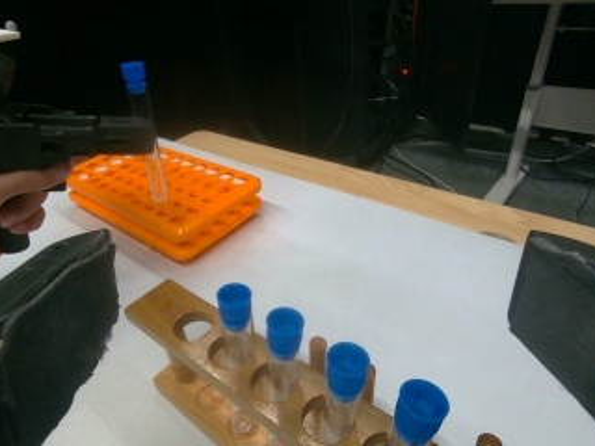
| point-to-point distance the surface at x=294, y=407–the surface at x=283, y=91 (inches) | 63.9 |
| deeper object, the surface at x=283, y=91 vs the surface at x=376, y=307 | surface at x=283, y=91 |
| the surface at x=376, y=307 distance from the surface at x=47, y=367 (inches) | 11.9 |
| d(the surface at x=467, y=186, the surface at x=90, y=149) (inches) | 64.5 |
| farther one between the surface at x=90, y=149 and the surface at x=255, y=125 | surface at x=255, y=125 |
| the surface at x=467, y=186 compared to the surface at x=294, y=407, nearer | surface at x=294, y=407 |
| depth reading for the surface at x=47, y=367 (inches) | 2.4 |
